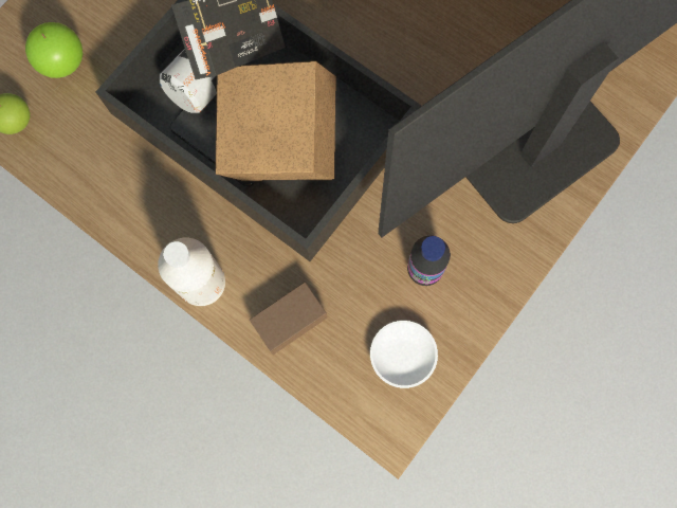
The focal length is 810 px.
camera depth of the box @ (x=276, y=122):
1064 mm
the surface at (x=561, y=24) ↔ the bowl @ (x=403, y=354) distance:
518 mm
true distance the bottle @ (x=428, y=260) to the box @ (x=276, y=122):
270 mm
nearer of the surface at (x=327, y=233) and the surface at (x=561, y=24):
the surface at (x=561, y=24)
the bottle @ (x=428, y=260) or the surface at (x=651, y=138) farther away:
the surface at (x=651, y=138)
